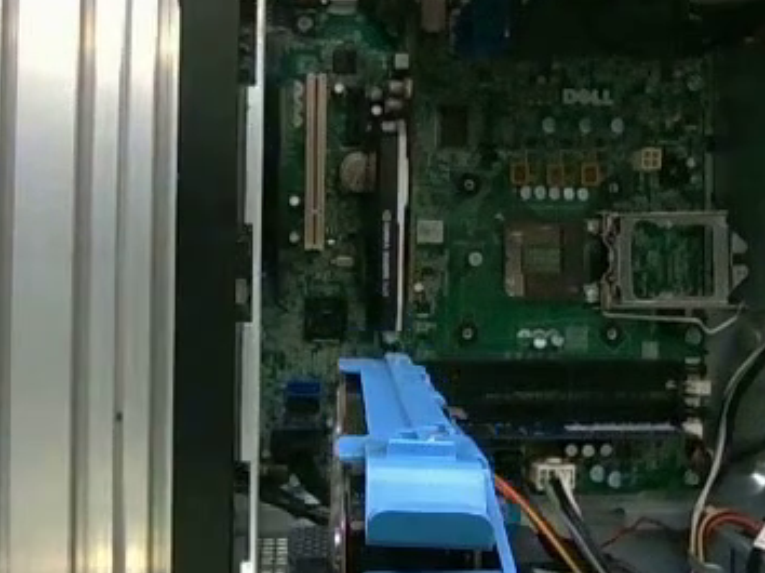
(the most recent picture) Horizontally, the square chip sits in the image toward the right.
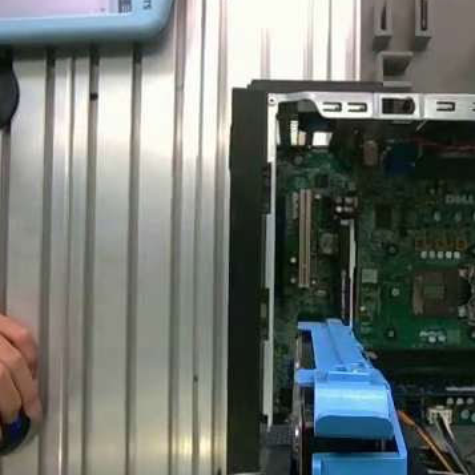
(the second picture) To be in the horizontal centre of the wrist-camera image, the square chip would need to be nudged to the left.
